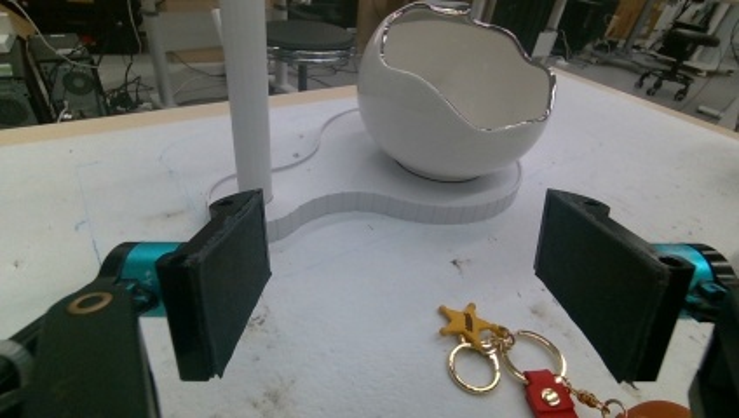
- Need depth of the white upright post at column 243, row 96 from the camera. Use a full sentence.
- In camera coordinates, the white upright post at column 243, row 96 has a depth of 0.187 m.
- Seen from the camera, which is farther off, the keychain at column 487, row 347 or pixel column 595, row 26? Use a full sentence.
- Looking at the keychain at column 487, row 347 and pixel column 595, row 26, the one further back is pixel column 595, row 26.
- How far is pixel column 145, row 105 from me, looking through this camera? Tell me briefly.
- Pixel column 145, row 105 is at a depth of 1.631 m.
